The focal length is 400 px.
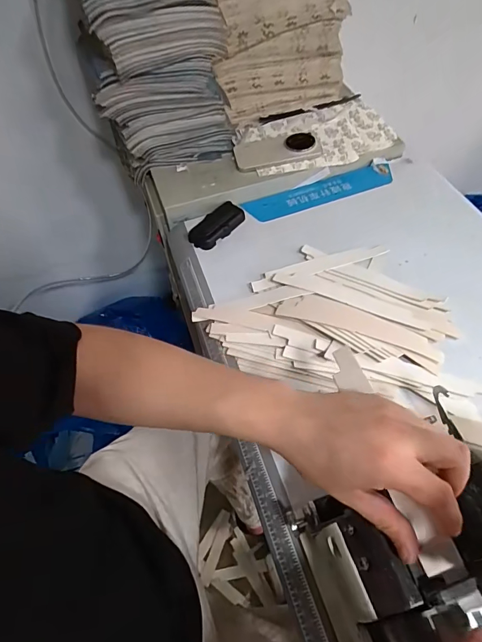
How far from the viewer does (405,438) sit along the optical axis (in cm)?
28.7

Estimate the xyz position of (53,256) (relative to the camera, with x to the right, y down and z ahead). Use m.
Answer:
(-0.568, -0.195, 1.199)

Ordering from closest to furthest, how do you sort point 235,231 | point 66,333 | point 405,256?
point 66,333
point 405,256
point 235,231

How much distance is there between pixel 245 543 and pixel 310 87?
3.603 ft

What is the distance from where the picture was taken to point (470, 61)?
1.142m

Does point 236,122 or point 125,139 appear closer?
point 125,139

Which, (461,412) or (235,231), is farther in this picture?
(235,231)

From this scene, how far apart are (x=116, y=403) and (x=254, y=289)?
0.325 m

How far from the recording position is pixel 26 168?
1.038 metres

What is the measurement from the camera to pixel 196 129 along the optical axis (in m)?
0.717

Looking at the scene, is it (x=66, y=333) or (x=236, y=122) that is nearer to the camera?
(x=66, y=333)

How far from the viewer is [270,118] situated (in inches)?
32.31

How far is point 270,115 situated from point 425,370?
0.607 meters

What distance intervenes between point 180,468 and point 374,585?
1.104 ft

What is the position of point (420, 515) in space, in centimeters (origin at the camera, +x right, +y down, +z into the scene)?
(13.7, 14.9, 30.3)

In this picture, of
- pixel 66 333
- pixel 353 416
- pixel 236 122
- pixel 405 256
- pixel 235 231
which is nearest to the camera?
pixel 353 416

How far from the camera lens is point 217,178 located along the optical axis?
726mm

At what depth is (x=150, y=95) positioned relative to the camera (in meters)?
0.646

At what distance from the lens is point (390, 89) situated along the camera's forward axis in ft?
3.642

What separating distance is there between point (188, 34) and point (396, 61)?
69.6 centimetres

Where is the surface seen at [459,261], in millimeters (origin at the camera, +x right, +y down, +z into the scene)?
(343, -93, 623)

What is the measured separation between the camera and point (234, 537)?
1.061 m

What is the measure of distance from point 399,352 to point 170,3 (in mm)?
563
